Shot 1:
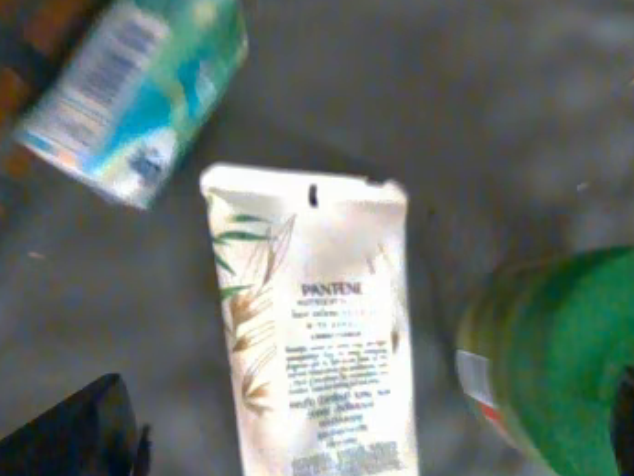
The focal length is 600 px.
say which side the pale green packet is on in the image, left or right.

Left.

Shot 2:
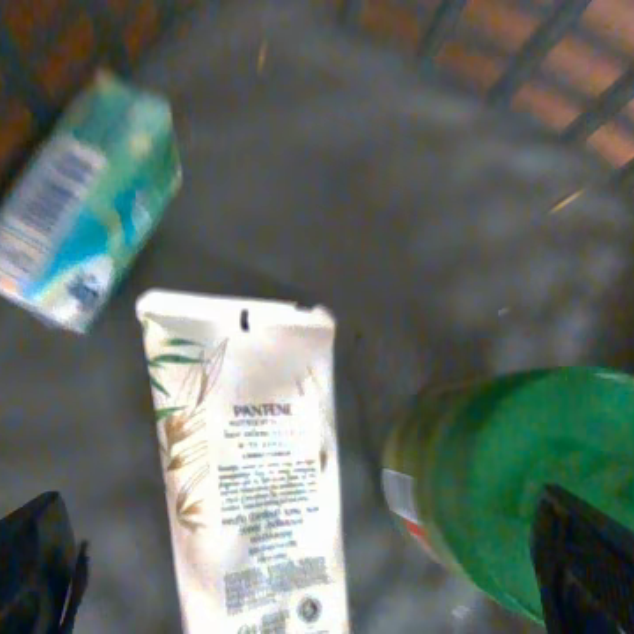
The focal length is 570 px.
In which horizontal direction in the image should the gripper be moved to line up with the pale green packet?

Left.

